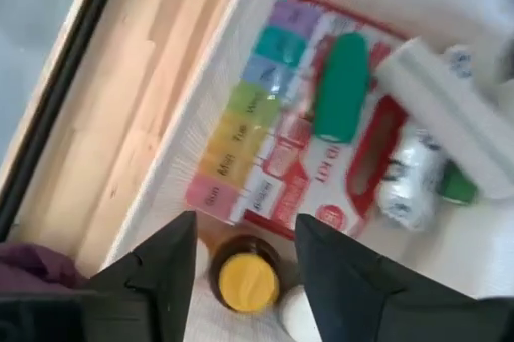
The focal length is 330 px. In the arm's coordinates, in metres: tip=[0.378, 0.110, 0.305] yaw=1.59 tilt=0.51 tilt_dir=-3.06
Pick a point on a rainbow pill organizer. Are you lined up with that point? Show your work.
Rainbow pill organizer: at (248, 116)
Where the gripper would land: (239, 226)
Error right in the picture ≈ 0.009 m
Error up in the picture ≈ 0.104 m
Picture right, in the arm's axes = (cos(yaw), sin(yaw)) = (cos(1.59), sin(1.59)) = (-0.019, 1.000)
Picture up, in the arm's axes = (-sin(yaw), cos(yaw)) = (-1.000, -0.019)
Move = error right × picture right + error up × picture up = 0.009 × (-0.019, 1.000) + 0.104 × (-1.000, -0.019) = (-0.104, 0.007) m
Goal = tip + move = (0.378, 0.110) + (-0.104, 0.007) = (0.274, 0.117) m
Length of the move = √((-0.104)² + 0.007²) = 0.104 m
Lined up (within 0.02 m)? 0.104 ≥ 0.02, so no
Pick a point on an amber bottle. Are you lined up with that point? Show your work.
Amber bottle: at (247, 279)
Where the gripper would land: (239, 226)
Error right in the picture ≈ 0.005 m
Error up in the picture ≈ -0.044 m
Picture right, in the arm's axes = (cos(yaw), sin(yaw)) = (cos(1.59), sin(1.59)) = (-0.019, 1.000)
Picture up, in the arm's axes = (-sin(yaw), cos(yaw)) = (-1.000, -0.019)
Move = error right × picture right + error up × picture up = 0.005 × (-0.019, 1.000) + (-0.044) × (-1.000, -0.019) = (0.044, 0.006) m
Goal = tip + move = (0.378, 0.110) + (0.044, 0.006) = (0.422, 0.116) m
Length of the move = √(0.044² + 0.006²) = 0.044 m
Lined up (within 0.02 m)? 0.044 ≥ 0.02, so no
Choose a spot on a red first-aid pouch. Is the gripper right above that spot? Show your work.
Red first-aid pouch: at (338, 181)
Where the gripper would land: (239, 226)
Error right in the picture ≈ 0.101 m
Error up in the picture ≈ 0.044 m
Picture right, in the arm's axes = (cos(yaw), sin(yaw)) = (cos(1.59), sin(1.59)) = (-0.019, 1.000)
Picture up, in the arm's axes = (-sin(yaw), cos(yaw)) = (-1.000, -0.019)
Move = error right × picture right + error up × picture up = 0.101 × (-0.019, 1.000) + 0.044 × (-1.000, -0.019) = (-0.046, 0.100) m
Goal = tip + move = (0.378, 0.110) + (-0.046, 0.100) = (0.332, 0.210) m
Length of the move = √((-0.046)² + 0.100²) = 0.110 m
Lined up (within 0.02 m)? 0.110 ≥ 0.02, so no
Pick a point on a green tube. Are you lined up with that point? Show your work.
Green tube: at (340, 85)
Where the gripper would land: (239, 226)
Error right in the picture ≈ 0.100 m
Error up in the picture ≈ 0.134 m
Picture right, in the arm's axes = (cos(yaw), sin(yaw)) = (cos(1.59), sin(1.59)) = (-0.019, 1.000)
Picture up, in the arm's axes = (-sin(yaw), cos(yaw)) = (-1.000, -0.019)
Move = error right × picture right + error up × picture up = 0.100 × (-0.019, 1.000) + 0.134 × (-1.000, -0.019) = (-0.136, 0.097) m
Goal = tip + move = (0.378, 0.110) + (-0.136, 0.097) = (0.242, 0.207) m
Length of the move = √((-0.136)² + 0.097²) = 0.167 m
Lined up (within 0.02 m)? 0.167 ≥ 0.02, so no
